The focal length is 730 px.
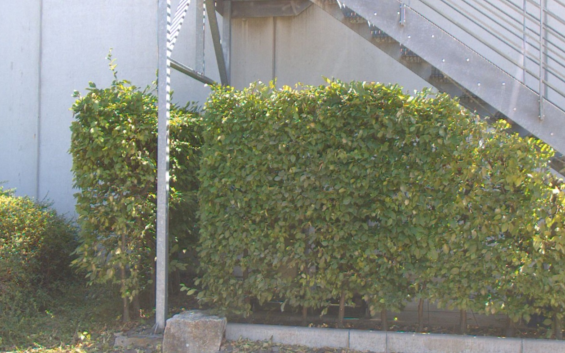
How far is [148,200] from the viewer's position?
6.25m

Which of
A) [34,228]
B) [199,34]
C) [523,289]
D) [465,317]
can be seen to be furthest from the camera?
[199,34]

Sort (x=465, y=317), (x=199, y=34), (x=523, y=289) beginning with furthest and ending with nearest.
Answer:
(x=199, y=34) → (x=465, y=317) → (x=523, y=289)

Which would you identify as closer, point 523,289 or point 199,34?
point 523,289

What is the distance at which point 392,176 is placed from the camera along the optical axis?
18.1 feet

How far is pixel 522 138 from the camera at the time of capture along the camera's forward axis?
6222 millimetres

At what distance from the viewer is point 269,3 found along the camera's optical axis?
8.06 m

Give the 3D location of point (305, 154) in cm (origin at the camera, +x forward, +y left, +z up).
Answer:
(575, -19, 17)

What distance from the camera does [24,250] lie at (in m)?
6.29

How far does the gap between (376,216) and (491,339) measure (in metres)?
1.26

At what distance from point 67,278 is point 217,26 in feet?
9.53

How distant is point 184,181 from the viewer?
6.71 meters

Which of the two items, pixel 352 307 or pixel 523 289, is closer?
pixel 523 289

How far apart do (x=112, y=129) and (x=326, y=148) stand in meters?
1.83

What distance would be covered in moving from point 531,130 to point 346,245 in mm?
1652

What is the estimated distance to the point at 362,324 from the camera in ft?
20.2

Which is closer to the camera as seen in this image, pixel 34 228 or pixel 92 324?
pixel 92 324

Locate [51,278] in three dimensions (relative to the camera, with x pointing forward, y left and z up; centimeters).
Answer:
(702, 225, -95)

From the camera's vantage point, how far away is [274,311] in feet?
21.8

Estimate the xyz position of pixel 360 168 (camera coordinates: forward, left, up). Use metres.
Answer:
(5.57, -0.59, 0.06)

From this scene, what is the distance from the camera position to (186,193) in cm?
639

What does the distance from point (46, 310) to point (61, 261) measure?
60cm

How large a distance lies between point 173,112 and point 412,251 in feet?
8.47
